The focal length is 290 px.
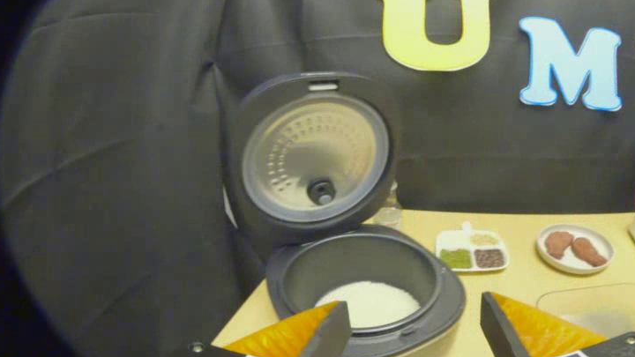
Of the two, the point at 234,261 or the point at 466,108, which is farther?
the point at 234,261

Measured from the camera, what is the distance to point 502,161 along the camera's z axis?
2.321ft

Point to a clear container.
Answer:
(600, 306)

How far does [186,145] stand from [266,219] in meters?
0.56

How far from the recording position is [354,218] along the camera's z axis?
45.8 centimetres

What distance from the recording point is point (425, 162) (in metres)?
0.80

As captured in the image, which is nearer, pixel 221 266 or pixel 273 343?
pixel 273 343

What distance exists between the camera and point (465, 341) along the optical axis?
35.0 centimetres

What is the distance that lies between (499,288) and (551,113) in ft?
2.00

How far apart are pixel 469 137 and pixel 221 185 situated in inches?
32.39

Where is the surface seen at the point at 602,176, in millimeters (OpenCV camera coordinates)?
(924, 4, 573)

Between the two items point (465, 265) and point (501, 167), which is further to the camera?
point (501, 167)

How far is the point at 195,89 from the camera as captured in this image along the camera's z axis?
82.6 cm

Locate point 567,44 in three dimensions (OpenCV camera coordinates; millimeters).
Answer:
(698, -474, 496)

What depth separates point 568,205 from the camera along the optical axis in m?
0.66

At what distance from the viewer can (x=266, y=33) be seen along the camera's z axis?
0.82 metres

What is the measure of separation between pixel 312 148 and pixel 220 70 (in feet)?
2.41

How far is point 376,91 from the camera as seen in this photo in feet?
1.16
